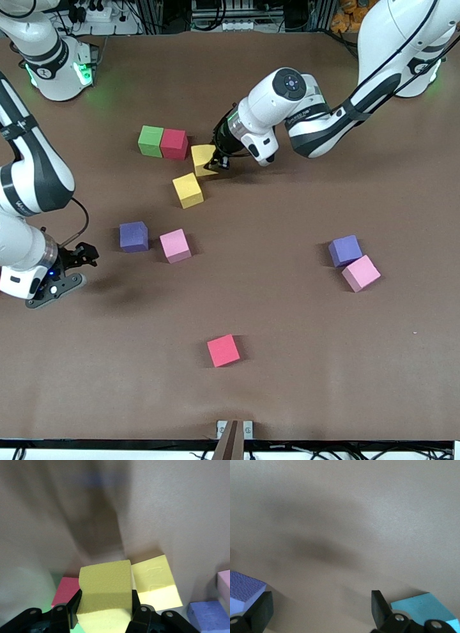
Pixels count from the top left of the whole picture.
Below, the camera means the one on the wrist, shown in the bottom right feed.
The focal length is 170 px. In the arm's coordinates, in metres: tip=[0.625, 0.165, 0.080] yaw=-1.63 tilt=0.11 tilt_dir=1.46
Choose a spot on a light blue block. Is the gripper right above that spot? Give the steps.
Light blue block: at (425, 609)
Where the gripper would land: (331, 566)
Error right in the picture: about 0.122 m
Error up in the picture: about -0.045 m
Picture right, in the arm's axes = (cos(yaw), sin(yaw)) = (cos(-1.63), sin(-1.63)) = (-0.059, -0.998)
Picture up, in the arm's axes = (-sin(yaw), cos(yaw)) = (0.998, -0.059)
Move = error right * picture right + error up * picture up = 0.122 * (-0.059, -0.998) + (-0.045) * (0.998, -0.059) = (-0.052, -0.119) m
Target = tip + move = (0.625, 0.165) + (-0.052, -0.119) = (0.573, 0.046) m
Length of the move = sqrt((-0.052)^2 + (-0.119)^2) = 0.130 m
Lined up (within 0.02 m)? 0.130 >= 0.02, so no
